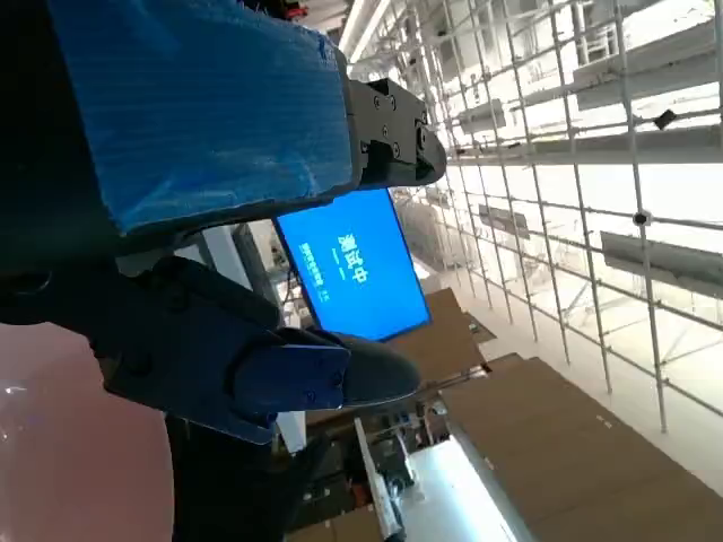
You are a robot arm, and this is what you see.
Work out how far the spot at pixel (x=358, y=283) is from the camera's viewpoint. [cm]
Estimated at 132.2 cm.
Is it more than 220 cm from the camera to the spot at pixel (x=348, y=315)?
no
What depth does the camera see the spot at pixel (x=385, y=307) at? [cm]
Approximately 135.9 cm.
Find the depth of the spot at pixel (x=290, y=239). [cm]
The spot at pixel (x=290, y=239) sits about 124.4 cm away.
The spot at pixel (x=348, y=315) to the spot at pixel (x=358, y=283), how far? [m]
0.101 m or so.
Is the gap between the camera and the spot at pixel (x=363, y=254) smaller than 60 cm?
no
